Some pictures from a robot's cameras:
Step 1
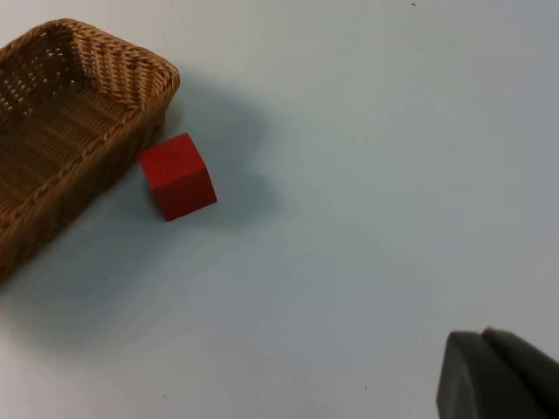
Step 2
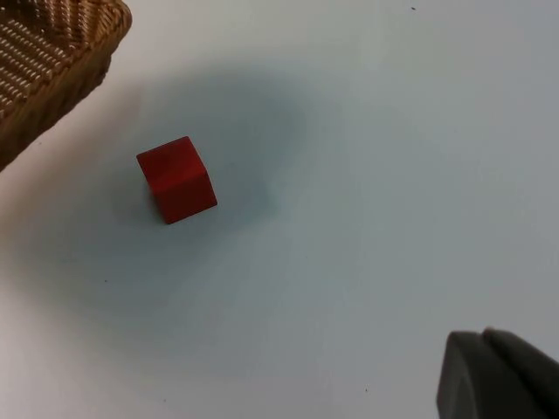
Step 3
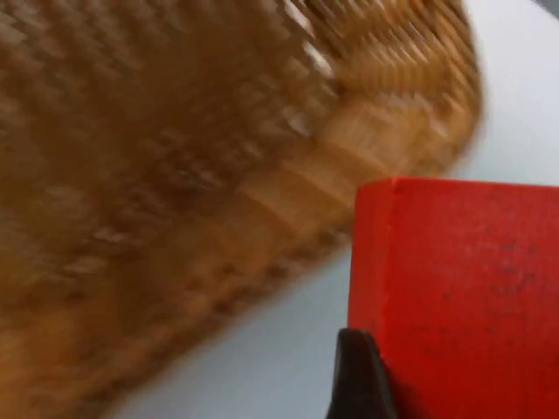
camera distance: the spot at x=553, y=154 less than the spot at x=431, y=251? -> nope
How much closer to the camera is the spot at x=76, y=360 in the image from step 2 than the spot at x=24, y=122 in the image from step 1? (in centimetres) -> 14.9
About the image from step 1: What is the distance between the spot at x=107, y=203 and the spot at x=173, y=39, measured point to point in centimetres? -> 24.7
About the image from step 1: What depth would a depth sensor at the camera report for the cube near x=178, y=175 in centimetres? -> 44.8
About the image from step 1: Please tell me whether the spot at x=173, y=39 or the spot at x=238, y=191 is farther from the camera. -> spot at x=173, y=39
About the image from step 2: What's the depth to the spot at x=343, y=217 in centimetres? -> 46.9
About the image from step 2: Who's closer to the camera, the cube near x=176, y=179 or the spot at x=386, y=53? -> cube near x=176, y=179
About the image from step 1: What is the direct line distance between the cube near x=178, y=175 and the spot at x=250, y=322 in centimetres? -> 13.8
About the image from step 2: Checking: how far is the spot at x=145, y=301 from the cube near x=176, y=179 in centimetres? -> 10.5
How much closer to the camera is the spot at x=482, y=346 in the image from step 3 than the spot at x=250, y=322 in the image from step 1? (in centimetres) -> 31.4
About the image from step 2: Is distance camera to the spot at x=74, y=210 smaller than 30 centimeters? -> nope
